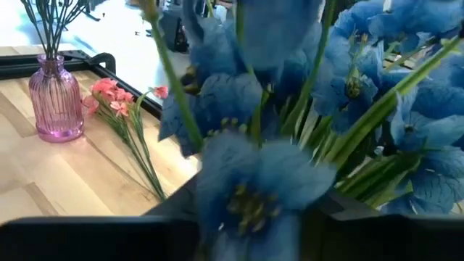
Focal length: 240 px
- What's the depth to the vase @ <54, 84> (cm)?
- 33.1 cm
